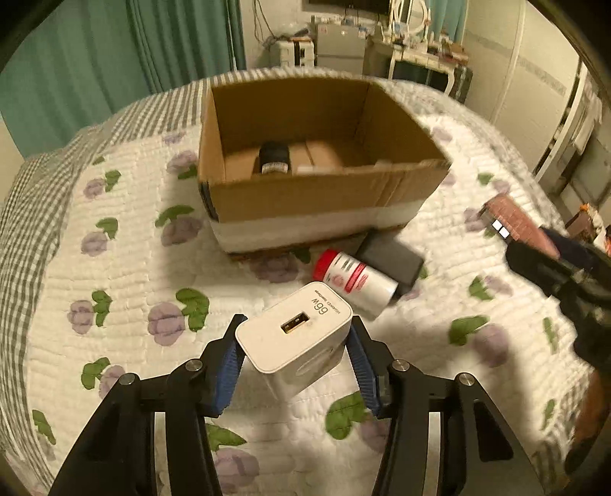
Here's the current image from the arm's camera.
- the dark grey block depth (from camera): 21.3 centimeters
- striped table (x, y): Not in frame
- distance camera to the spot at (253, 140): 29.9 centimeters
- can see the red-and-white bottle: Yes
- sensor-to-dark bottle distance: 26.1 centimeters
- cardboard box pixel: (305, 190)
